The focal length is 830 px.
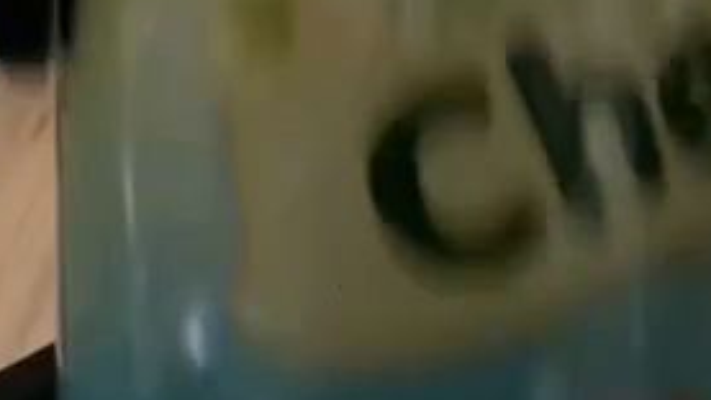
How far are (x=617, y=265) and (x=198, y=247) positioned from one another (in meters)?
0.03

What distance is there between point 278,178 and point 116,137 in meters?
0.01

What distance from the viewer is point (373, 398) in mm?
55

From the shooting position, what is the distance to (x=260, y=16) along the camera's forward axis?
0.06m

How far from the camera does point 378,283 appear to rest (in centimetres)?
5.5

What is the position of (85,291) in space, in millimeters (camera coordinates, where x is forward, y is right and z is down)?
(64, -21, 7)

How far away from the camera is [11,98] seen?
501 millimetres

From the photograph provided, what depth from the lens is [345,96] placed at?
0.06 m

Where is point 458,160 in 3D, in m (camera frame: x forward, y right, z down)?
(0.056, 0.007, -0.003)

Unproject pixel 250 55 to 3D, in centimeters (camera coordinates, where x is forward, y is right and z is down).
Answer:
(5.6, -0.7, -1.0)

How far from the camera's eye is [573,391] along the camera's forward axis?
0.186 ft

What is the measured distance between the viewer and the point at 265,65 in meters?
0.06

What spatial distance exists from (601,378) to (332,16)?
3.0 cm

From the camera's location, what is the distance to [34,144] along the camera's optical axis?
1.548ft

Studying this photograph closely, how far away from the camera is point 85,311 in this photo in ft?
0.21
